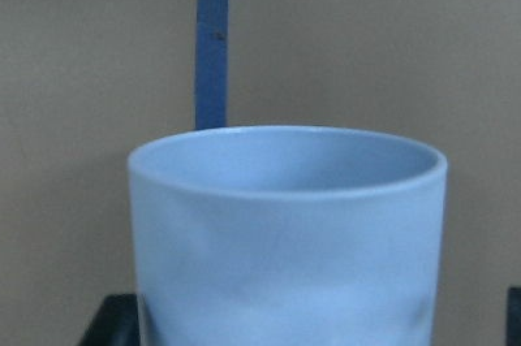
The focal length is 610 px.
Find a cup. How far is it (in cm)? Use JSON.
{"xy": [289, 241], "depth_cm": 14.0}
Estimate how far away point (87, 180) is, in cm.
19.3
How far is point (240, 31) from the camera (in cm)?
19.5
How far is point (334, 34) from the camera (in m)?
0.197
